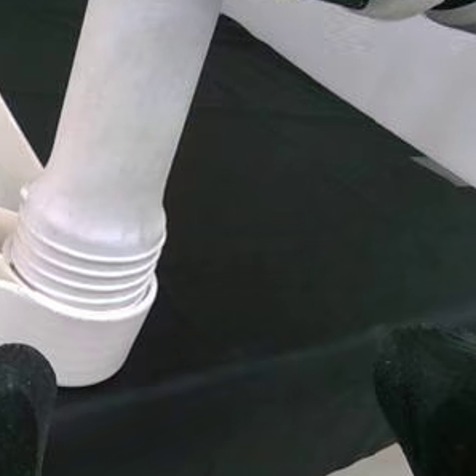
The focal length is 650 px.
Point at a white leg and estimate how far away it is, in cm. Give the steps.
Position in the image: (87, 243)
Endpoints: (69, 85), (184, 118)
Size in pixels = √((184 − 69)² + (118 − 85)²) = 120 px
Real size ≈ 3.8 cm
Depth = focal length × real size ÷ size in pixels = 650 × 3.8 ÷ 120 = 20.6 cm
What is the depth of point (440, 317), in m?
0.412
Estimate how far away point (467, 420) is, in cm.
7.7
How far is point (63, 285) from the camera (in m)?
0.230
